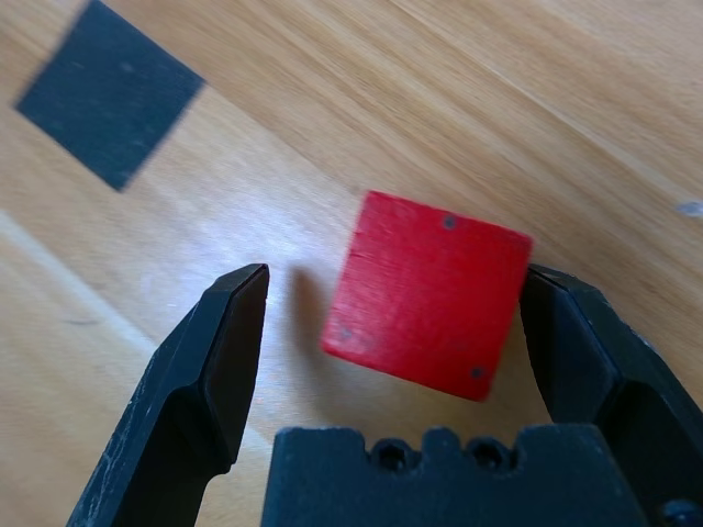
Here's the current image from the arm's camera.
The spot at x=332, y=373 lies at roughly 143 mm from the camera.
The spot at x=514, y=337 has a depth from the camera of 136 mm.
When the spot at x=249, y=127 and the spot at x=699, y=447 are compared by camera distance, the farther is the spot at x=249, y=127.
Between the spot at x=49, y=181 and the spot at x=363, y=324, the nearer to the camera turns out to be the spot at x=363, y=324.
